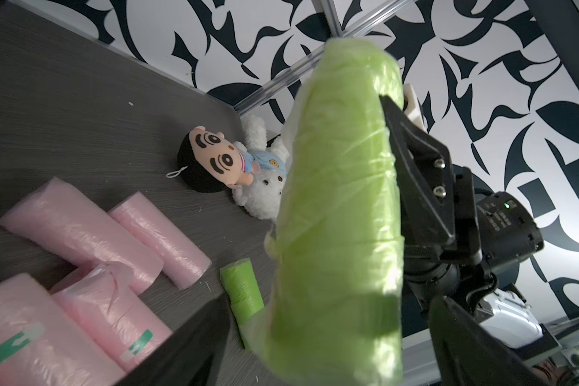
(1) Taking the crinkled green roll @ (331, 198) as the reference, is the labelled pink roll @ (56, 217) farther or closer from the camera's point of view?
Solution: farther
(2) Compared with the crinkled green roll @ (331, 198), which side is the labelled pink roll @ (56, 217) on in the image, left or right?
Solution: left
(3) Which way does the labelled pink roll @ (56, 217) have to go in the picture to reach the outermost green roll @ (237, 275)? Up or down?
Solution: down
